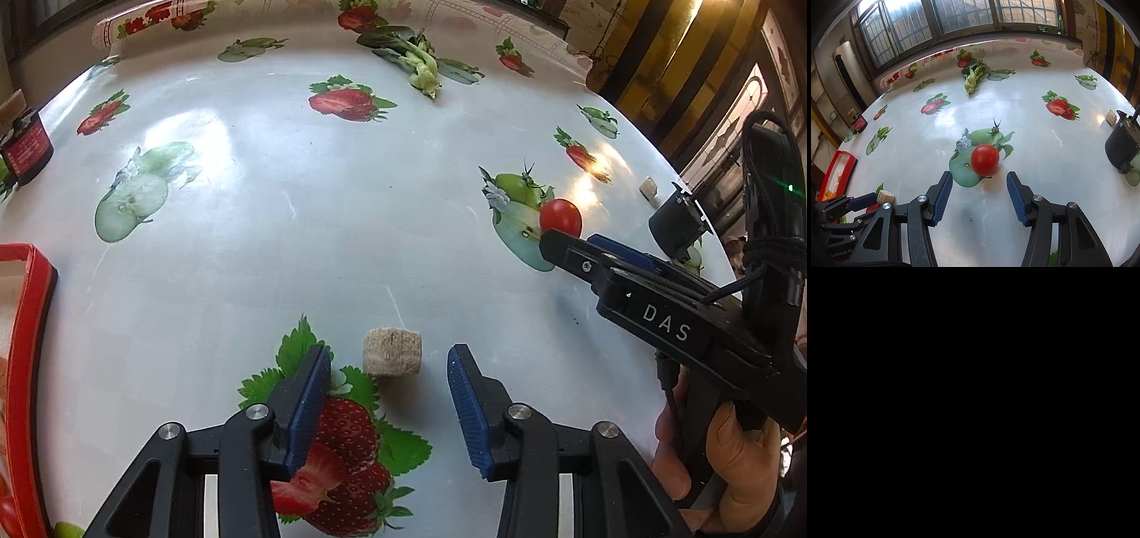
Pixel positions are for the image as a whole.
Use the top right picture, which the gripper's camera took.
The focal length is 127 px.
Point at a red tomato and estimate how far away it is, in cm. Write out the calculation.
Position in the image: (985, 159)
Opposite edges: (979, 175), (989, 145)
Span in pixels = √((989 − 979)² + (175 − 145)²) = 32 px
Physical span ≈ 3.4 cm
Distance = focal length × physical span ÷ span in pixels = 127 × 3.4 ÷ 32 = 13.5 cm
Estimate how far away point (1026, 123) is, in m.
0.18
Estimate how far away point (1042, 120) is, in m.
0.18
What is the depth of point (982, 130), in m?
0.19
